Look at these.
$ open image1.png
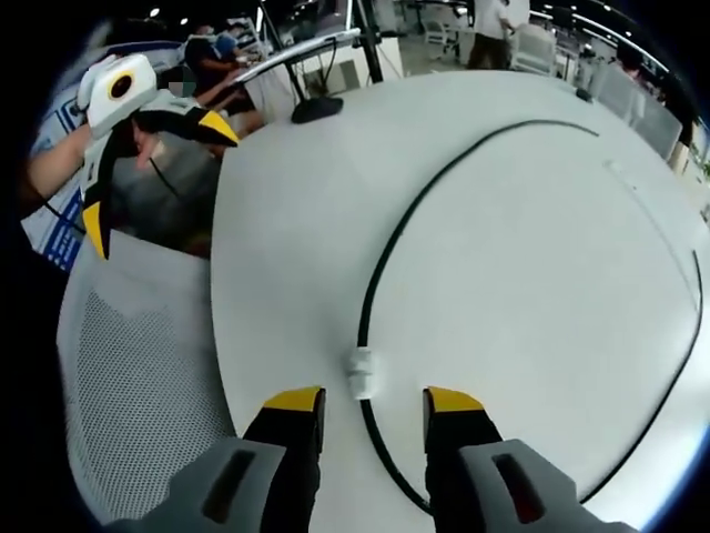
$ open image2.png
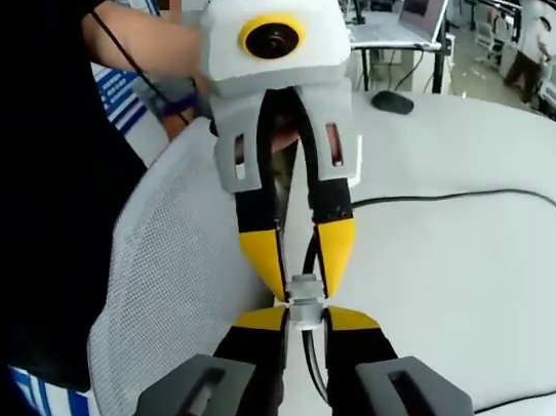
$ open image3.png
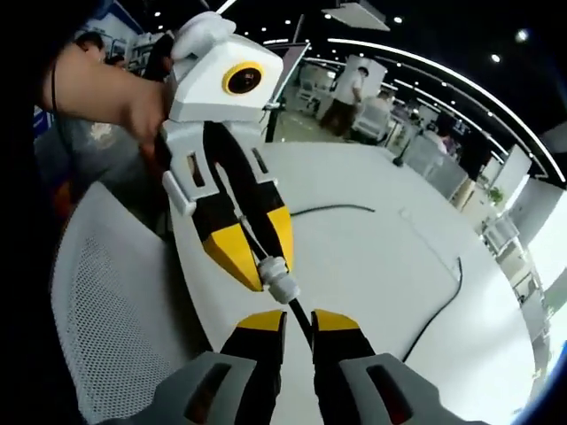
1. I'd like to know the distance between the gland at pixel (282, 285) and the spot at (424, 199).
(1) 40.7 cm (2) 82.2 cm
(2)
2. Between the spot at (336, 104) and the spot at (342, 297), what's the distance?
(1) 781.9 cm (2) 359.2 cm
(2)
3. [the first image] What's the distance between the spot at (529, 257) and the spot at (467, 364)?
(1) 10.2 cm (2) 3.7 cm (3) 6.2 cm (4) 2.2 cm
(1)
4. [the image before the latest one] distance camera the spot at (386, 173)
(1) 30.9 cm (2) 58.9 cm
(1)
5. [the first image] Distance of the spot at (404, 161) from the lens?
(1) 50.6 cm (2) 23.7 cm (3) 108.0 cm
(2)
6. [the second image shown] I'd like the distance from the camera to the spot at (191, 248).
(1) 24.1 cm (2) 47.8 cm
(1)
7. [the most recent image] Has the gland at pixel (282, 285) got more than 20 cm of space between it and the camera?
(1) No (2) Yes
(1)
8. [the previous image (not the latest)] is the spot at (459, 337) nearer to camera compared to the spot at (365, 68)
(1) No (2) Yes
(2)
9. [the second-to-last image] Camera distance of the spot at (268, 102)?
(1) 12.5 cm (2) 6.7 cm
(1)
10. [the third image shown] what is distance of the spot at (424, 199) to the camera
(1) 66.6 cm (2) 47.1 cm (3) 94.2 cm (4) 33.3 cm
(1)
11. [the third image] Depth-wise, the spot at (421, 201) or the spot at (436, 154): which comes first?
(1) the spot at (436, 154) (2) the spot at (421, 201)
(2)
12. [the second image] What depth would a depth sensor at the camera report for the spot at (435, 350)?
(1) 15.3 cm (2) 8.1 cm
(1)
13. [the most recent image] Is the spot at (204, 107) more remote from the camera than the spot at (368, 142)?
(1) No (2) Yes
(1)
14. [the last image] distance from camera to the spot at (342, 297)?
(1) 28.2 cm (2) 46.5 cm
(1)
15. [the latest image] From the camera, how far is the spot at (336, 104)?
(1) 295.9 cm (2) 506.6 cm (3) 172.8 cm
(1)
